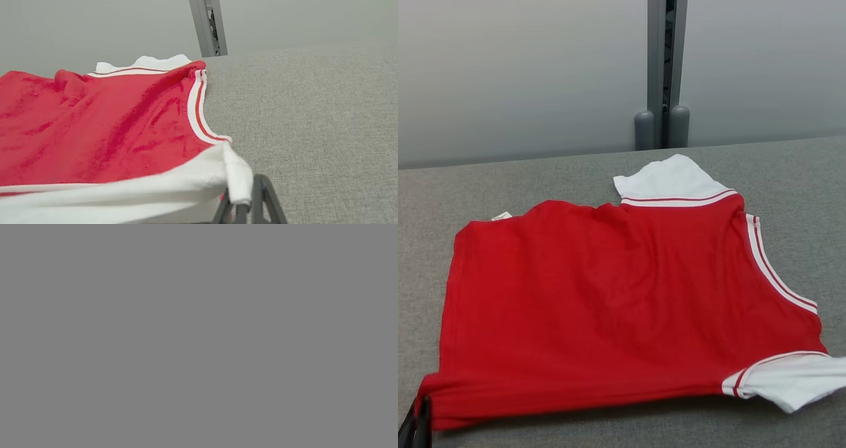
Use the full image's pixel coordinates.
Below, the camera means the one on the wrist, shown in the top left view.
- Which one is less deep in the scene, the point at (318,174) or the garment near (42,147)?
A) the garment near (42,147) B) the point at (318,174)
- B) the point at (318,174)
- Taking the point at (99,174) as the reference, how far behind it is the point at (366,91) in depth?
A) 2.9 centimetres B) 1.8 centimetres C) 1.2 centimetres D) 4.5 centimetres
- D) 4.5 centimetres
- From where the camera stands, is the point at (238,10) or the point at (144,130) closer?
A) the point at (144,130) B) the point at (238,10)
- A) the point at (144,130)
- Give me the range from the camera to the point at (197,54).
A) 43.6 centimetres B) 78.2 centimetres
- B) 78.2 centimetres
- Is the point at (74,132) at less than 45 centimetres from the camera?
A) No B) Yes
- B) Yes
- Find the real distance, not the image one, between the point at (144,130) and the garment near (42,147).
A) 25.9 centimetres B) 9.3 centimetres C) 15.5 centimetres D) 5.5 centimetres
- B) 9.3 centimetres
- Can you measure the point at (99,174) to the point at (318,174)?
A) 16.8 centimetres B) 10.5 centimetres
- A) 16.8 centimetres
